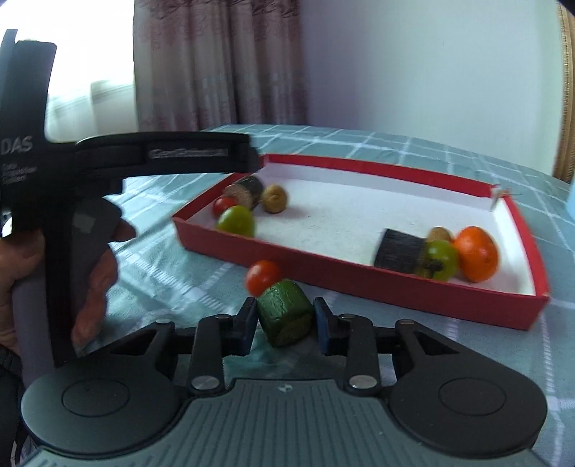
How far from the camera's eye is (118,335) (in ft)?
0.507

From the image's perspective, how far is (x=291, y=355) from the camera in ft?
0.466

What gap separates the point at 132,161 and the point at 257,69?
1.154 meters

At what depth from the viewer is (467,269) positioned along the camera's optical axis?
17.0 cm

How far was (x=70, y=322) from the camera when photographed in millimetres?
108

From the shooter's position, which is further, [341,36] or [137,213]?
[341,36]

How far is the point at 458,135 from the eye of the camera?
861 mm

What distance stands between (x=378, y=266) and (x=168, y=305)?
155 millimetres

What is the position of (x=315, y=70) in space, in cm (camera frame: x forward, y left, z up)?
(116.5, -15.5, 86.3)

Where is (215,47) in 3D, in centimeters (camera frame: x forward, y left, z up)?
(81.9, 27.1, 74.5)

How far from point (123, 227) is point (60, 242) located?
5.3 centimetres

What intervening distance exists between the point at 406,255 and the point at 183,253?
0.624ft

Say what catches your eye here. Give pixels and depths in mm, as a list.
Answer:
- green chunk (286, 311): 122 mm

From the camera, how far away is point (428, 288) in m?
0.147

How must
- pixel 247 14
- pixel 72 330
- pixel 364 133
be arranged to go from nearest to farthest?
pixel 72 330 < pixel 364 133 < pixel 247 14

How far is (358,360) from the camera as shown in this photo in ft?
0.220

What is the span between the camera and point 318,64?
3.716 feet

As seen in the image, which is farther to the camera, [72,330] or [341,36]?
[341,36]
